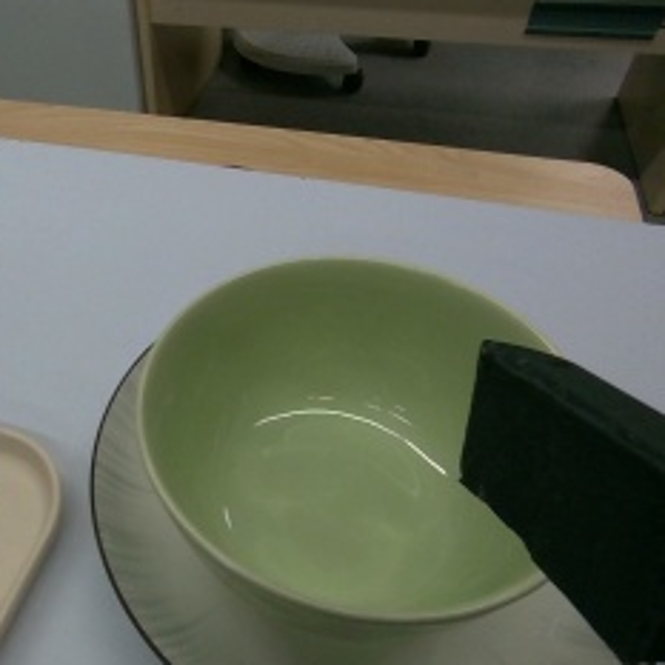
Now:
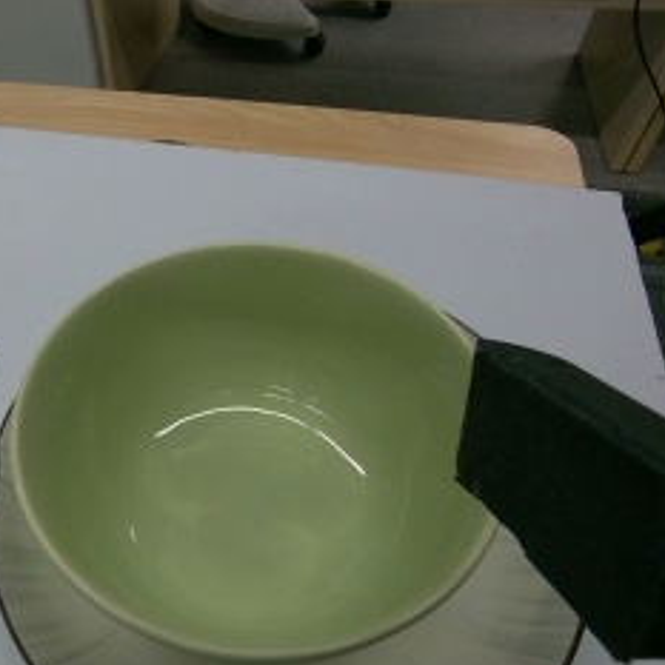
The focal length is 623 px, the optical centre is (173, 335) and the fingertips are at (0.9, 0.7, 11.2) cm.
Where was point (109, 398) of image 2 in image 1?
[209, 394]
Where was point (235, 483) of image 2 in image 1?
[322, 481]
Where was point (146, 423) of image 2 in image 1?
[239, 421]
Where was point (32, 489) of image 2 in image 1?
[156, 467]
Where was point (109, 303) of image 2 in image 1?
[214, 309]
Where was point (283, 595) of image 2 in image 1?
[371, 586]
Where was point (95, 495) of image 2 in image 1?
[195, 482]
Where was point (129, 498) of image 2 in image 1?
[222, 488]
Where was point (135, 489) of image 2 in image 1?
[227, 481]
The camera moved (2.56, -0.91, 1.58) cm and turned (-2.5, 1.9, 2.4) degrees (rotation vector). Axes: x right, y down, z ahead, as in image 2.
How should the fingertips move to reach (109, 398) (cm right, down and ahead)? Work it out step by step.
Same point in image 1: (209, 394)
Lens distortion: small
Without the rotation = (209, 394) rotated by (2.5, -1.9, -2.4) degrees = (190, 365)
Shift in x = 190 - 109 = 81 px
Pixels from centre = 190 - 173 = 17 px
Depth = (focal length * move right - pixels from centre * move ahead) / shift = (623 * 2.56 - 17 * 1.58) / 81 = (1594.88 - 26.86) / 81 = 1568.02 / 81 = 19.4 cm
Right of the camera = (x - centre x) * depth / focal length = (109 - 173) * 19.4 / 623 = -2.0 cm
Down from the camera = (y - centre y) * depth / focal length = (398 - 335) * 19.4 / 623 = 2.0 cm
From the fingertips = (right, down, depth) - fingertips = (-2.0, 2.0, 19.4) - (0.9, 0.7, 11.2) = (-2.9, 1.3, 8.2) cm
Between the fingers? no
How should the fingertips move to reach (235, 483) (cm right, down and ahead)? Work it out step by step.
Same point in image 1: (322, 481)
Lens distortion: small
Without the rotation = (322, 481) rotated by (2.5, -1.9, -2.4) degrees = (304, 446)
Shift in x = 304 - 235 = 69 px
Pixels from centre = 304 - 173 = 131 px
Depth = (focal length * move right - pixels from centre * move ahead) / shift = (623 * 2.56 - 131 * 1.58) / 69 = (1594.88 - 206.98) / 69 = 1387.9 / 69 = 20.1 cm
Right of the camera = (x - centre x) * depth / focal length = (235 - 173) * 20.1 / 623 = 2.0 cm
Down from the camera = (y - centre y) * depth / focal length = (483 - 335) * 20.1 / 623 = 4.8 cm
From the fingertips = (right, down, depth) - fingertips = (2.0, 4.8, 20.1) - (0.9, 0.7, 11.2) = (1.1, 4.1, 8.9) cm
Between the fingers? no
